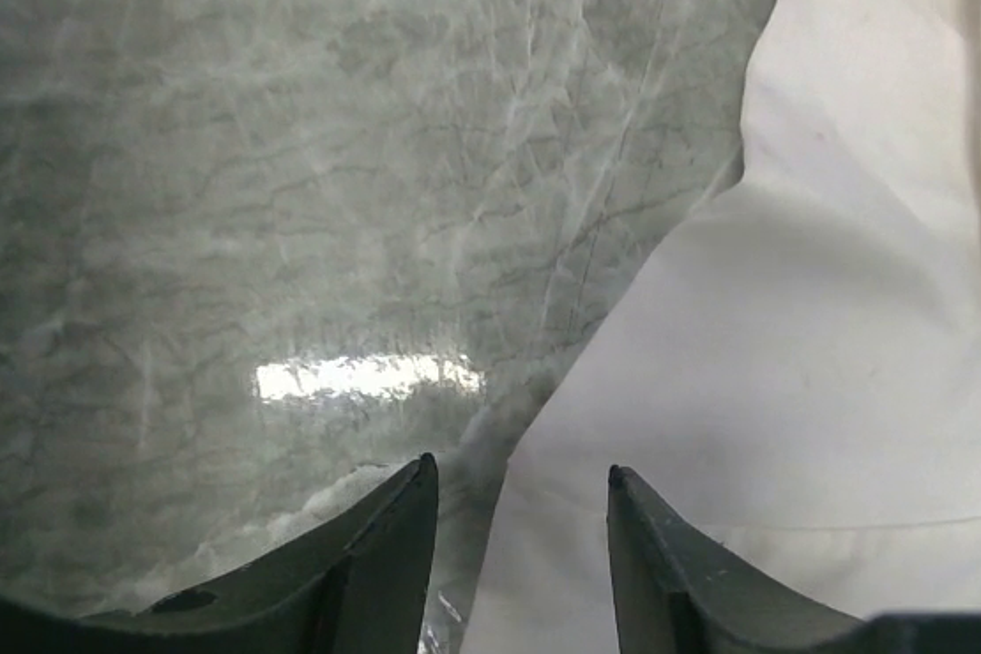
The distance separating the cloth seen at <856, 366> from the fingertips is 9 cm.
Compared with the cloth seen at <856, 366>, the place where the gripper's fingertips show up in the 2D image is lower.
